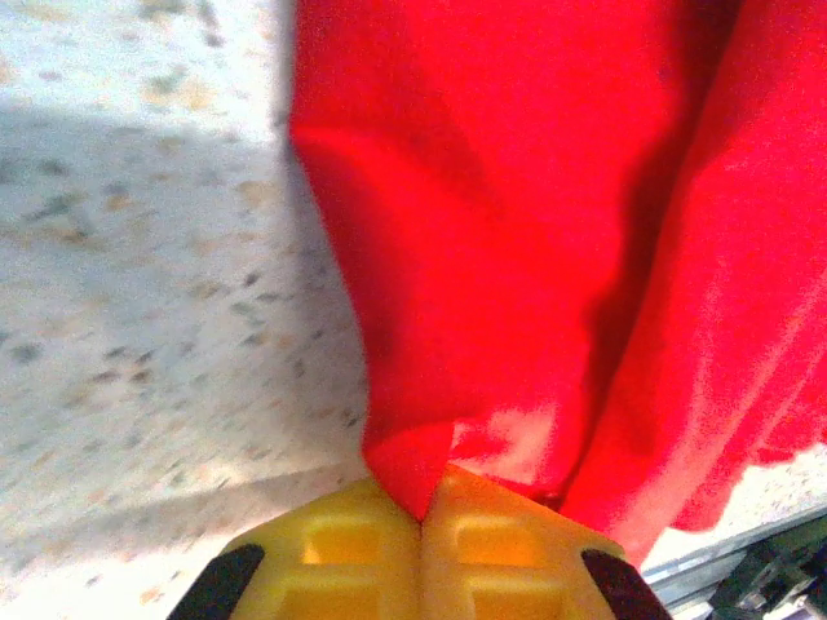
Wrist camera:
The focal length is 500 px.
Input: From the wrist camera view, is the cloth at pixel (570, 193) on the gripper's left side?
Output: No
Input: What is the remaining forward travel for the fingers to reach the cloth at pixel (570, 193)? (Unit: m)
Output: 0.010 meters or so.
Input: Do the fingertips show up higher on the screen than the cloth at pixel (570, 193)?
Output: No.
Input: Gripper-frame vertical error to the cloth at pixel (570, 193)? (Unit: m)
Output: Move the gripper 0.054 meters up.
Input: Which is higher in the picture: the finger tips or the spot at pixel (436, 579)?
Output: In the picture, the finger tips appear higher than the spot at pixel (436, 579).
